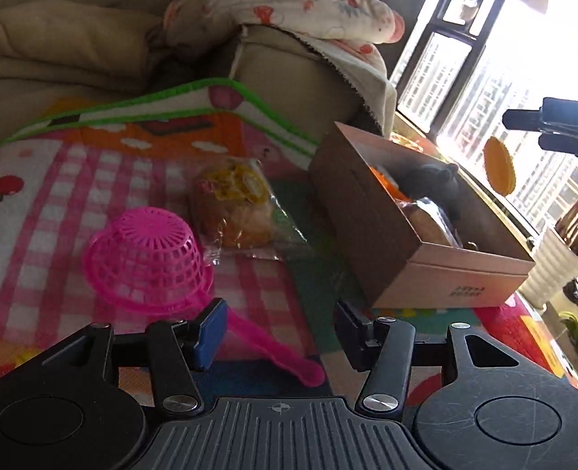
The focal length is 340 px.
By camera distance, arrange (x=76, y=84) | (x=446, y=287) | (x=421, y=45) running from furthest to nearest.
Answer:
(x=421, y=45), (x=76, y=84), (x=446, y=287)

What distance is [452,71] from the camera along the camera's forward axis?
2428 millimetres

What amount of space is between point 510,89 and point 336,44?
2311 mm

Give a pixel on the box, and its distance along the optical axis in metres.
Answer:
(451,270), 0.241 metres

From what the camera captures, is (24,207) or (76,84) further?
(76,84)

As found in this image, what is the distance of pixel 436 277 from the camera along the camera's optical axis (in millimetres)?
242

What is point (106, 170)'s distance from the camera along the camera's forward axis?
250 mm

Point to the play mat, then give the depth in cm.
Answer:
(52, 195), 20.1 cm

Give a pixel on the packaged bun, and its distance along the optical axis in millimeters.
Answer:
(233, 204), 236 millimeters

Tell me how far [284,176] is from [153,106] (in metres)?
0.178

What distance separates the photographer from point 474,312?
0.983 feet

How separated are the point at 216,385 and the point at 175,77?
28.06 inches

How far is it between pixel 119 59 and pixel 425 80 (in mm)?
3023

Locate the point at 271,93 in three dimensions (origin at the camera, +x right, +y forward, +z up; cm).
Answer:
(-2.3, 41.8, 18.5)

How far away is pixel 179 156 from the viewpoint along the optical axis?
0.314m

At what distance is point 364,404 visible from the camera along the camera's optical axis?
0.062m

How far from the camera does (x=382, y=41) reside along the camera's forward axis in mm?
498

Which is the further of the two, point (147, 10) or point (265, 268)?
point (147, 10)

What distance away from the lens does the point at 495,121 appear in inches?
84.10

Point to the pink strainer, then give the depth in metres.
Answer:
(151, 266), 0.170 metres

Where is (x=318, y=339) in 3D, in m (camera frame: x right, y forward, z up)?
(0.019, 0.212, -0.067)
